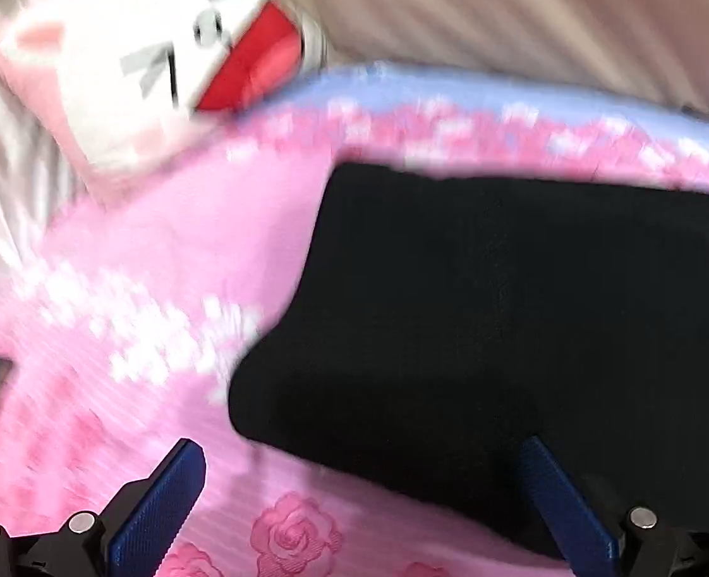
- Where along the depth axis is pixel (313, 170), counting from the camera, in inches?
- Approximately 12 inches
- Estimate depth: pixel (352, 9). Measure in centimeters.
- Approximately 39 centimeters
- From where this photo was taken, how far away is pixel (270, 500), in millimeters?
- Approximately 137 millimeters
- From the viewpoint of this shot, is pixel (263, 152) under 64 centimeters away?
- Yep
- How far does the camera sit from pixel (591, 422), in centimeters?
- Approximately 11 centimeters
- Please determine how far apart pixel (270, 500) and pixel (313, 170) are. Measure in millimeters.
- Approximately 256 millimeters
